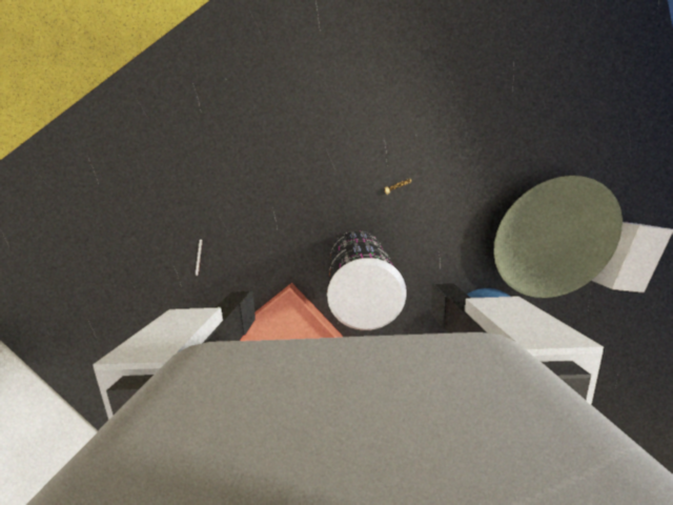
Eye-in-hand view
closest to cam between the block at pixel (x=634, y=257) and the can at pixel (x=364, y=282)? can
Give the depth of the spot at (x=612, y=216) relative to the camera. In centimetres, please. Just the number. 30.3
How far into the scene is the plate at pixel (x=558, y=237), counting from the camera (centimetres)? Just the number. 32.6
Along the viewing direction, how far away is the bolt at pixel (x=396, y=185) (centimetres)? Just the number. 30.7
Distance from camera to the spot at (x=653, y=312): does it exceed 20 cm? yes
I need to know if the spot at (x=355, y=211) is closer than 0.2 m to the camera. no
